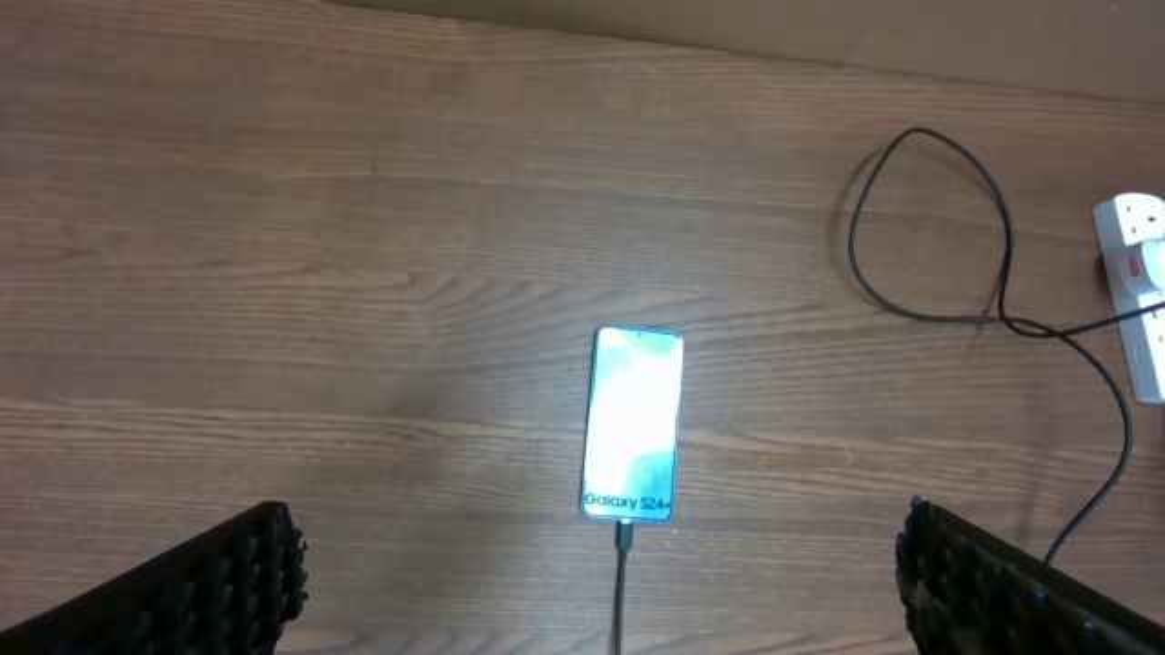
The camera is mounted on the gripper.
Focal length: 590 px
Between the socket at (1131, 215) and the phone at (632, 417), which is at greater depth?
socket
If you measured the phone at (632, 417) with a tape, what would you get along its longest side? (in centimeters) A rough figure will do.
16
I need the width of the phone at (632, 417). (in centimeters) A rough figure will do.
8
